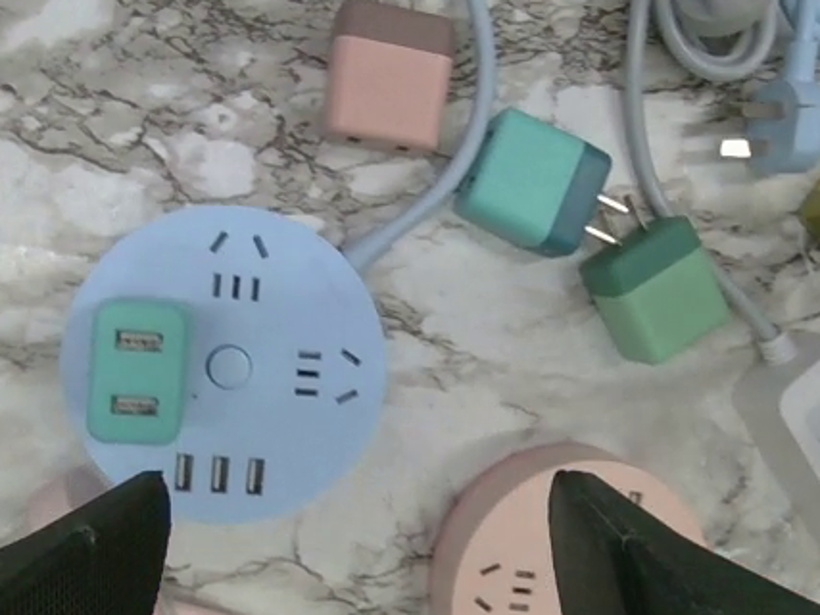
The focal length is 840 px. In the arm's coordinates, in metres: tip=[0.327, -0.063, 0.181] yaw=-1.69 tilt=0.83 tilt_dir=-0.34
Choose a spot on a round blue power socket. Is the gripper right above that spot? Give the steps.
Round blue power socket: pixel (287, 341)
Where the gripper would land: (276, 412)
Offset right in the image ≈ 0.003 m
Offset up in the image ≈ 0.025 m
Image right, in the arm's axes = (cos(yaw), sin(yaw)) = (cos(-1.69), sin(-1.69)) = (-0.119, -0.993)
Image up, in the arm's axes = (-sin(yaw), cos(yaw)) = (0.993, -0.119)
Move = offset right × image right + offset up × image up = 0.003 × (-0.119, -0.993) + 0.025 × (0.993, -0.119) = (0.024, -0.006) m
Goal = tip + move = (0.327, -0.063) + (0.024, -0.006) = (0.351, -0.069) m
Length of the move = √(0.024² + (-0.006)²) = 0.025 m
Lined up (within 0.02 m)? 0.025 ≥ 0.02, so no
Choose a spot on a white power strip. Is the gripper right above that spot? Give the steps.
White power strip: pixel (819, 404)
Where the gripper would land: (276, 412)
Offset right in the image ≈ 0.215 m
Offset up in the image ≈ -0.001 m
Image right, in the arm's axes = (cos(yaw), sin(yaw)) = (cos(-1.69), sin(-1.69)) = (-0.119, -0.993)
Image up, in the arm's axes = (-sin(yaw), cos(yaw)) = (0.993, -0.119)
Move = offset right × image right + offset up × image up = 0.215 × (-0.119, -0.993) + (-0.001) × (0.993, -0.119) = (-0.027, -0.213) m
Goal = tip + move = (0.327, -0.063) + (-0.027, -0.213) = (0.300, -0.276) m
Length of the move = √((-0.027)² + (-0.213)²) = 0.215 m
Lined up (within 0.02 m)? 0.215 ≥ 0.02, so no
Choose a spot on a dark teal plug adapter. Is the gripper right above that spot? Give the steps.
Dark teal plug adapter: pixel (139, 327)
Where the gripper would land: (276, 412)
Offset right in the image ≈ -0.043 m
Offset up in the image ≈ 0.029 m
Image right, in the arm's axes = (cos(yaw), sin(yaw)) = (cos(-1.69), sin(-1.69)) = (-0.119, -0.993)
Image up, in the arm's axes = (-sin(yaw), cos(yaw)) = (0.993, -0.119)
Move = offset right × image right + offset up × image up = -0.043 × (-0.119, -0.993) + 0.029 × (0.993, -0.119) = (0.034, 0.039) m
Goal = tip + move = (0.327, -0.063) + (0.034, 0.039) = (0.361, -0.024) m
Length of the move = √(0.034² + 0.039²) = 0.052 m
Lined up (within 0.02 m)? 0.052 ≥ 0.02, so no
